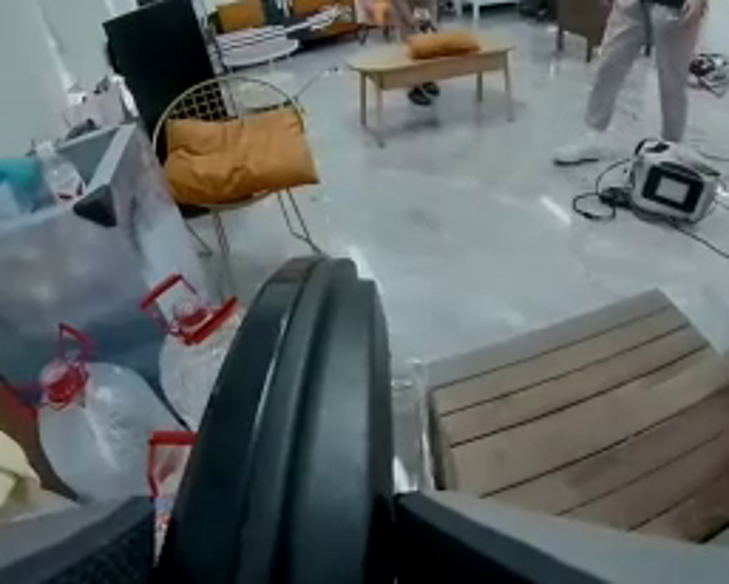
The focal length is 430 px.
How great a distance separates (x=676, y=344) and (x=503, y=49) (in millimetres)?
1851

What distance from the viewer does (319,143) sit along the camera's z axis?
106.18 inches

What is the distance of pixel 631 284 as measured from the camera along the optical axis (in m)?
1.50

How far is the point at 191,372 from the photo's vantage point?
2.378 feet

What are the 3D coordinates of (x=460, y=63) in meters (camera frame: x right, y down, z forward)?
(0.564, -1.250, 2.231)

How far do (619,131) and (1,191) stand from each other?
2.96 m

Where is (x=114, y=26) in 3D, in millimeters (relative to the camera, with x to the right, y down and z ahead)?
(-1029, -1164, 1462)

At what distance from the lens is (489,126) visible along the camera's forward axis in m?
2.58

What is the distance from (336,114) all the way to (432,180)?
125.1 cm

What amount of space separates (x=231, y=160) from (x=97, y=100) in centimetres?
173.4

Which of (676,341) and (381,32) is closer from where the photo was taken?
(676,341)

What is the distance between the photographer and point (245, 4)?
438.4cm

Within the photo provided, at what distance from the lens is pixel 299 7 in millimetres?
4533

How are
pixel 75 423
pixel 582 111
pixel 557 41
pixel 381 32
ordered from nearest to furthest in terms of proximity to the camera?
pixel 75 423 < pixel 582 111 < pixel 557 41 < pixel 381 32

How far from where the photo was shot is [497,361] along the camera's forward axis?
3.964 ft

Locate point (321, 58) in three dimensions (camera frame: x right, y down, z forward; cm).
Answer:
(-40.4, -262.7, 444.4)

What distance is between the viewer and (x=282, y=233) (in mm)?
1968

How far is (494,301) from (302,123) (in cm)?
92.1

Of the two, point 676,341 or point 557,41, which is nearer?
point 676,341

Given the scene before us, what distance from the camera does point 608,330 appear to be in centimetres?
124.0

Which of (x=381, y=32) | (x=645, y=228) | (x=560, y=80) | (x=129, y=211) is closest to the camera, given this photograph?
(x=129, y=211)

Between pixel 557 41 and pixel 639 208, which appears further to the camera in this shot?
pixel 557 41

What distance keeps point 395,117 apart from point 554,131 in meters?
1.03
